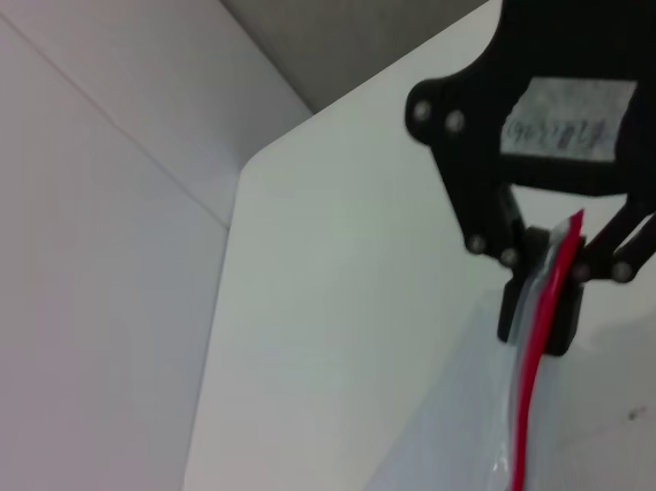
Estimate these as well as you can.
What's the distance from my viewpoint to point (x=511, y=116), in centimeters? 15.3 centimeters
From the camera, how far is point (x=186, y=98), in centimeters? 65.0 centimeters
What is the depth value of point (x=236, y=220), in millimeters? 649 millimeters
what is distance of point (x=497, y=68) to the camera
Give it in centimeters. 15.2 centimeters
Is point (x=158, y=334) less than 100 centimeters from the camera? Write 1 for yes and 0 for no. 1
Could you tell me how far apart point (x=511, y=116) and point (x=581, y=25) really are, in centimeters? 2.2 centimeters
